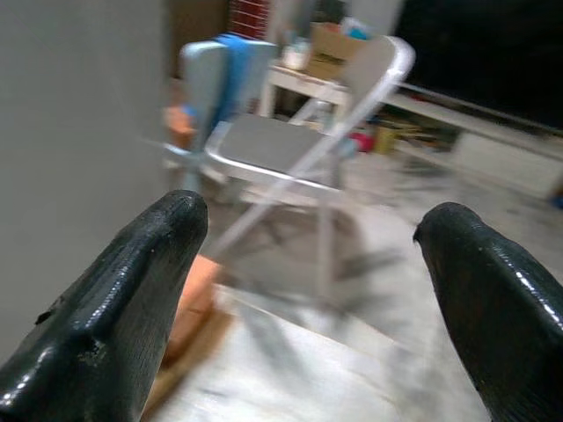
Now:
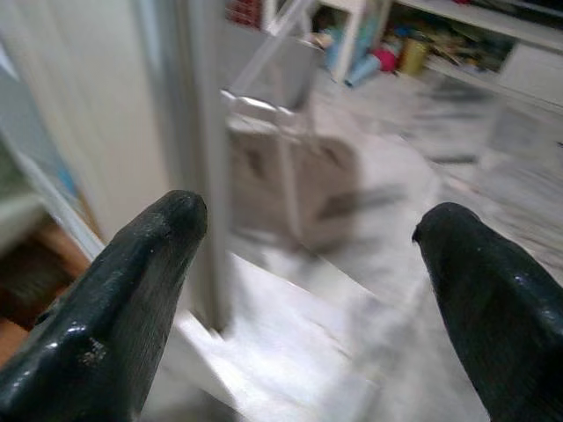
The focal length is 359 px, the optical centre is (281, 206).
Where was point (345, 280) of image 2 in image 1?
[374, 333]
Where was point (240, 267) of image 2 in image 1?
[282, 327]
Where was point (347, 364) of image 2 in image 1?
[392, 409]
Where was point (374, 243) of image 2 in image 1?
[388, 299]
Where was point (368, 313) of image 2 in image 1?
[401, 362]
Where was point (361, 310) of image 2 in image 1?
[395, 360]
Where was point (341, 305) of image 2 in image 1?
[376, 356]
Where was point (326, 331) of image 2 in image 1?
[368, 380]
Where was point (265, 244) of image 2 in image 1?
[299, 305]
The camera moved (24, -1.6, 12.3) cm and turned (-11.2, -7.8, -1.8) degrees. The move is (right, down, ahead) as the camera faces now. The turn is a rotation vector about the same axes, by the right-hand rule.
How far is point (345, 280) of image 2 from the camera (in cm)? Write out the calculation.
Match in image 1: (374, 333)
Lens distortion: small
Corrected for the turn = (374, 333) rotated by (11.2, 7.8, 1.8) degrees = (419, 266)
Shift in x = 419 - 345 = 74 px
Pixels from centre = 419 - 281 = 138 px
Depth = (focal length × move right - pixels from centre × move ahead) / shift = (359 × 24 - 138 × 12.3) / 74 = (8616 - 1697.4) / 74 = 6918.6 / 74 = 93.5 cm
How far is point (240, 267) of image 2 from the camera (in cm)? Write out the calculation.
Match in image 1: (282, 327)
Lens distortion: small
Corrected for the turn = (282, 327) rotated by (11.2, 7.8, 1.8) degrees = (328, 254)
Shift in x = 328 - 240 = 88 px
Pixels from centre = 328 - 281 = 47 px
Depth = (focal length × move right - pixels from centre × move ahead) / shift = (359 × 24 - 47 × 12.3) / 88 = (8616 - 578.1) / 88 = 8037.9 / 88 = 91.3 cm
